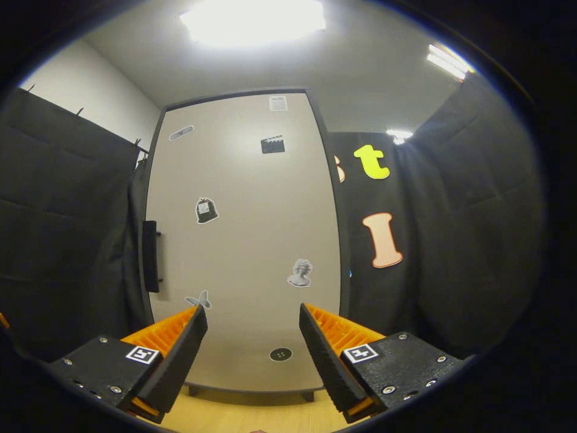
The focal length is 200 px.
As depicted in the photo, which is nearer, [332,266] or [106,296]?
[332,266]

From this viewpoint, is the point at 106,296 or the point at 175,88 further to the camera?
the point at 175,88

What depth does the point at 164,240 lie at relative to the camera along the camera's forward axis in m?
0.301

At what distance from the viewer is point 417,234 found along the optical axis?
0.834m

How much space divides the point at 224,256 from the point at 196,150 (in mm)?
249

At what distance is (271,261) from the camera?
0.310 meters

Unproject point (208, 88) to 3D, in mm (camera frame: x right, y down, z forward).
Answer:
(-831, -1727, 1642)

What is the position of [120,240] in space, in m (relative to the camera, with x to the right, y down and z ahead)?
(-1.028, 0.165, 0.846)

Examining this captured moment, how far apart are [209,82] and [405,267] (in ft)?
8.482

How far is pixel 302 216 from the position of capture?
1.074 feet

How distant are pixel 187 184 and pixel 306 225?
237 millimetres

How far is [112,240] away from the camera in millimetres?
811

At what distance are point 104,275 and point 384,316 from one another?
1.668 metres

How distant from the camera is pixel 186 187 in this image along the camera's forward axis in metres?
0.322

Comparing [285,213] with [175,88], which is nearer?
[285,213]

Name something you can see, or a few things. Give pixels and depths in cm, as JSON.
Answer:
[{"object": "cabinet door", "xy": [243, 240], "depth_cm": 31.2}]

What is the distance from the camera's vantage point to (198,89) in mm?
1598

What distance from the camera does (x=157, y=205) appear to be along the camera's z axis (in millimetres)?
312
